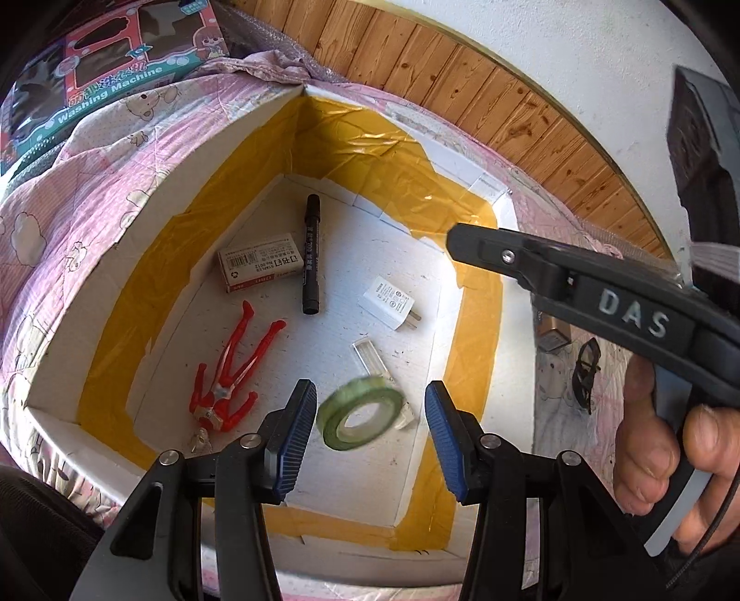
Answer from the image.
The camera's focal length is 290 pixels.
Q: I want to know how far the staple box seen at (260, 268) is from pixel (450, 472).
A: I'd say 20.6 centimetres.
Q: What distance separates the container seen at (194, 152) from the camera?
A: Maybe 12.0 centimetres.
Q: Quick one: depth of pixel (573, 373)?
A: Depth: 34.8 centimetres.
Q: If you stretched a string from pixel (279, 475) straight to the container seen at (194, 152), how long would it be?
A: roughly 16.5 centimetres
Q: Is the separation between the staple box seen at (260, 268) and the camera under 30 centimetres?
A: Yes
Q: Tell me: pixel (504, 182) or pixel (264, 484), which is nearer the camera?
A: Pixel (264, 484), I think.
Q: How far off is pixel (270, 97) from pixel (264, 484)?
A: approx 55.2 centimetres
